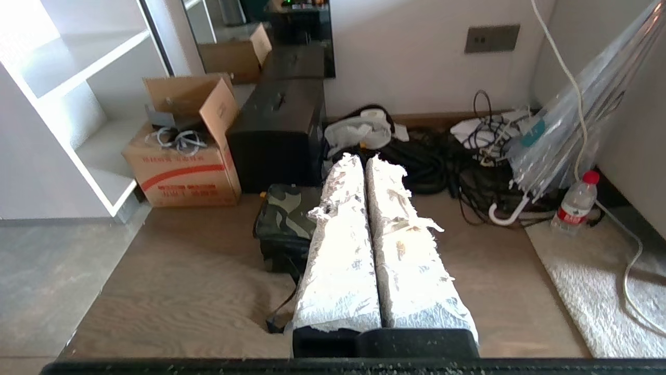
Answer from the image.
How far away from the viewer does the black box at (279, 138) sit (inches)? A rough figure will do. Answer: Somewhere near 40 in.
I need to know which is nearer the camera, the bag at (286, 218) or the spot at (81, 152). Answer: The bag at (286, 218) sits closer.
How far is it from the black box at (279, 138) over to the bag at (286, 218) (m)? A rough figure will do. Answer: That's roughly 0.28 m.
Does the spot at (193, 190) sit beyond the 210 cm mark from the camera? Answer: No.
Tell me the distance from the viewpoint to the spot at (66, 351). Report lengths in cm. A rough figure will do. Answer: Looks like 80 cm.
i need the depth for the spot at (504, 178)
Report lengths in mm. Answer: Approximately 1112 mm.
